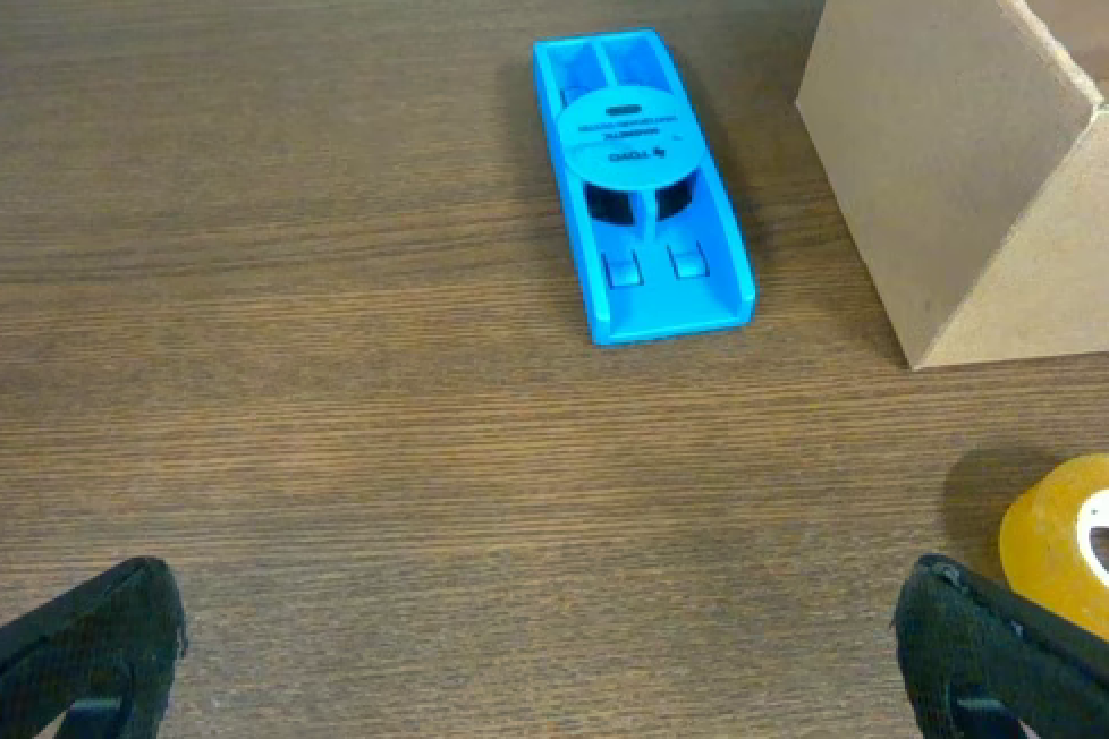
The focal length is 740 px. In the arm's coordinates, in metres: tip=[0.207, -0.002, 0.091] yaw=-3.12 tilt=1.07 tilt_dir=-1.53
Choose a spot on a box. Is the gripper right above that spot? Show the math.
Box: pixel (1037, 100)
Where the gripper would land: (559, 713)
Offset right in the image ≈ 0.111 m
Offset up in the image ≈ 0.112 m
Image right, in the arm's axes = (cos(yaw), sin(yaw)) = (cos(-3.12), sin(-3.12)) = (-1.000, -0.022)
Image up, in the arm's axes = (-sin(yaw), cos(yaw)) = (0.022, -1.000)
Move = offset right · image right + offset up · image up = 0.111 · (-1.000, -0.022) + 0.112 · (0.022, -1.000) = (-0.109, -0.114) m
New position = tip + move = (0.207, -0.002) + (-0.109, -0.114) = (0.098, -0.116) m
Length of the move = √((-0.109)² + (-0.114)²) = 0.158 m
Lined up (within 0.02 m)? 0.158 ≥ 0.02, so no
